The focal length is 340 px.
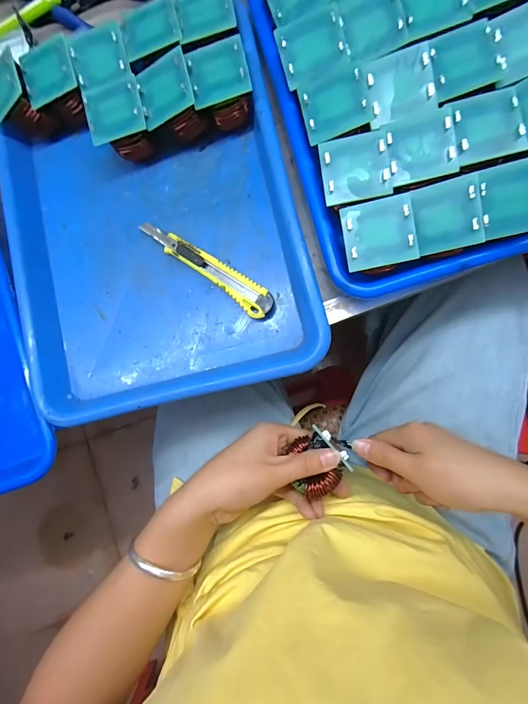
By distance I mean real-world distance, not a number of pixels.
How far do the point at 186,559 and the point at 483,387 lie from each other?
0.315m

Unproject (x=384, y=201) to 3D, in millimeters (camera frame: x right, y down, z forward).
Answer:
(82, -103, 234)

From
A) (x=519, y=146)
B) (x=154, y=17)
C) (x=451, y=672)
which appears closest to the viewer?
(x=451, y=672)

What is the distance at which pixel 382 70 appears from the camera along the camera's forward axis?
0.243 meters

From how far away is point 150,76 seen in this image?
0.280 metres

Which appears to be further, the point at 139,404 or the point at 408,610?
the point at 139,404

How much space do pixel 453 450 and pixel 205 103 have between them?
0.324 metres

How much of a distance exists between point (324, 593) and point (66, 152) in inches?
16.60

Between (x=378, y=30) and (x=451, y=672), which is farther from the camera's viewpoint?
(x=378, y=30)

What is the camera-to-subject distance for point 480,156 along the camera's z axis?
23.6cm

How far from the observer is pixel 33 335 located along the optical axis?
0.966 feet

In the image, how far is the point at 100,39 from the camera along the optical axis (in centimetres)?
27.8

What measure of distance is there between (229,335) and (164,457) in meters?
0.232

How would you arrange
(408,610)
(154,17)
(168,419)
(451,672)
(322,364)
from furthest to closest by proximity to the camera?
(322,364), (168,419), (154,17), (408,610), (451,672)

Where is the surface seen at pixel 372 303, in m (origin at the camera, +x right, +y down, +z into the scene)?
(0.089, -0.040, 0.283)

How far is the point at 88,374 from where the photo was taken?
1.019 ft

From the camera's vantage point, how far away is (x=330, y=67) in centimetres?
25.3

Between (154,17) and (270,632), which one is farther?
(154,17)

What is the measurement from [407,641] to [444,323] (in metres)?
0.286

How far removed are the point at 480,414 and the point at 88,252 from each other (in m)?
0.416

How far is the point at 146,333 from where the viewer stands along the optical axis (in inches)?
12.15

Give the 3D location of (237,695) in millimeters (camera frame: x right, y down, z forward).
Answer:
(-11, 144, 143)

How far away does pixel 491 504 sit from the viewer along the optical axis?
231mm
